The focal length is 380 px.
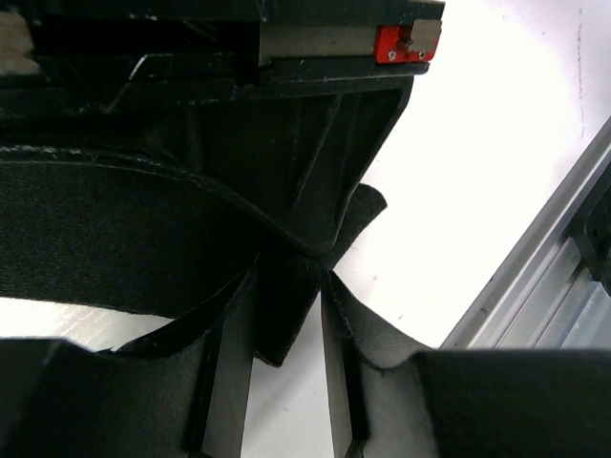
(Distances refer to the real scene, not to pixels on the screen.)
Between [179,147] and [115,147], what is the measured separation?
0.013 metres

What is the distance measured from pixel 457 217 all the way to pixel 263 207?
0.485 feet

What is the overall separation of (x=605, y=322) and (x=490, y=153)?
16.7cm

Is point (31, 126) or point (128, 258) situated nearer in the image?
point (31, 126)

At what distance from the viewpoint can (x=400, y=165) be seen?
0.203 m

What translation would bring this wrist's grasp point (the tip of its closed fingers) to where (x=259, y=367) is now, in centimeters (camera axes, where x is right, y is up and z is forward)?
(-1.4, -4.3, 1.5)

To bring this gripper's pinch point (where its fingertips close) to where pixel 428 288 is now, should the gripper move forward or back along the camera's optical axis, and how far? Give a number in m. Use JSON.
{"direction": "forward", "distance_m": 0.060}

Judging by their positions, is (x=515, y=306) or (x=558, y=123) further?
(x=558, y=123)

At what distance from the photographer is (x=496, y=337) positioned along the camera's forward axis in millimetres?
231

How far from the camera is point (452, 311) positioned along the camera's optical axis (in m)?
0.217

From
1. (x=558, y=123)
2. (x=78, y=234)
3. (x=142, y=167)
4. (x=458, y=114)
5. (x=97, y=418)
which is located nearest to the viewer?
(x=97, y=418)

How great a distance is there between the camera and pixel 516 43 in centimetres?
25.0

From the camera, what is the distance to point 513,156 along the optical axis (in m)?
0.245

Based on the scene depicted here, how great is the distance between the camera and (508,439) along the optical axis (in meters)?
0.029

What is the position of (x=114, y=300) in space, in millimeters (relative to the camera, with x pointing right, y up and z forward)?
(-69, -25, 136)

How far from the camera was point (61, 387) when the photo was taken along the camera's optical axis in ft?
0.123

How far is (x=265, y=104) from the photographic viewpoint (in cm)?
9.5

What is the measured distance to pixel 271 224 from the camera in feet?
0.401

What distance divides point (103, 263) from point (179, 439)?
0.286ft

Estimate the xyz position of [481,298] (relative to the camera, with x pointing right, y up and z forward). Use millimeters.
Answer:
(109, -41, 229)

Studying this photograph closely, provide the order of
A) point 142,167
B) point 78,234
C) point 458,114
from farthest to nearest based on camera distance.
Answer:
point 458,114 → point 78,234 → point 142,167

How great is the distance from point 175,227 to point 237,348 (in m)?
0.060

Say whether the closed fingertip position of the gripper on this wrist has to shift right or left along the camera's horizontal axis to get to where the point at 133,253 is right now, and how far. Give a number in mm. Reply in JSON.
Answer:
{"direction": "left", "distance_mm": 58}

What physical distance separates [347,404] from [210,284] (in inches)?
3.72

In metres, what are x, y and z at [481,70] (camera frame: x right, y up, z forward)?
(0.112, 0.102, 0.234)

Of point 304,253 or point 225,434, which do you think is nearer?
point 225,434

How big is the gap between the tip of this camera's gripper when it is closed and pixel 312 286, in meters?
0.017
